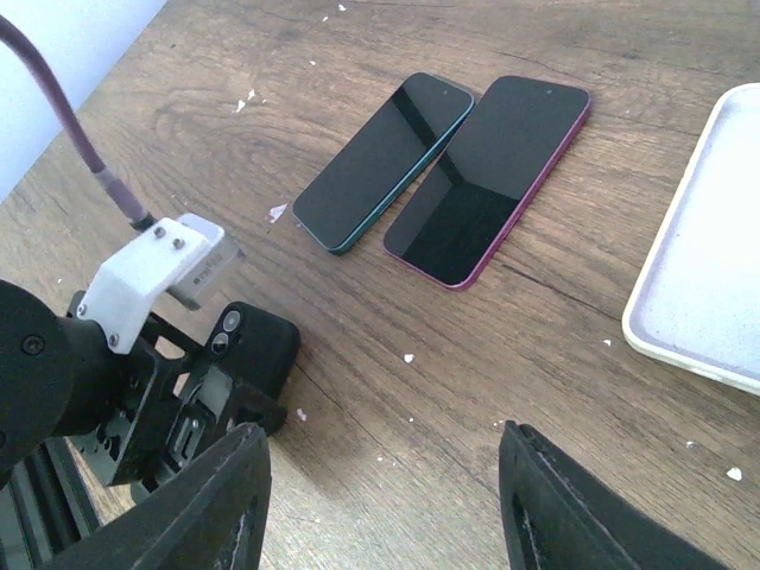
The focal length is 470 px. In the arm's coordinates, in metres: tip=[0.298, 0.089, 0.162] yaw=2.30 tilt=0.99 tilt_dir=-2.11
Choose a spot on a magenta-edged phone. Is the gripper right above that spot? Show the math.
Magenta-edged phone: at (500, 157)
Where the gripper would land: (517, 495)
Error right in the image ≈ 0.018 m (measured parallel to the ground, though from here the point appears left of the landing spot)
Error up in the image ≈ 0.191 m
Image right, in the arm's axes = (cos(yaw), sin(yaw)) = (cos(2.30), sin(2.30)) = (-0.666, 0.746)
Image up, in the arm's axes = (-sin(yaw), cos(yaw)) = (-0.746, -0.666)
Move = error right × image right + error up × image up = 0.018 × (-0.666, 0.746) + 0.191 × (-0.746, -0.666) = (-0.154, -0.114) m
Target = tip + move = (0.298, 0.089) + (-0.154, -0.114) = (0.144, -0.025) m
Distance to move = √((-0.154)² + (-0.114)²) = 0.192 m
Lined up (within 0.02 m)? 0.192 ≥ 0.02, so no
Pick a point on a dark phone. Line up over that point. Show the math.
Dark phone: at (416, 124)
Where the gripper would land: (517, 495)
Error right in the image ≈ -0.037 m
Error up in the image ≈ 0.244 m
Image right, in the arm's axes = (cos(yaw), sin(yaw)) = (cos(2.30), sin(2.30)) = (-0.666, 0.746)
Image up, in the arm's axes = (-sin(yaw), cos(yaw)) = (-0.746, -0.666)
Move = error right × image right + error up × image up = -0.037 × (-0.666, 0.746) + 0.244 × (-0.746, -0.666) = (-0.157, -0.190) m
Target = tip + move = (0.298, 0.089) + (-0.157, -0.190) = (0.141, -0.101) m
Distance to move = √((-0.157)² + (-0.190)²) = 0.246 m
Already lined up (within 0.02 m)? 0.246 ≥ 0.02, so no
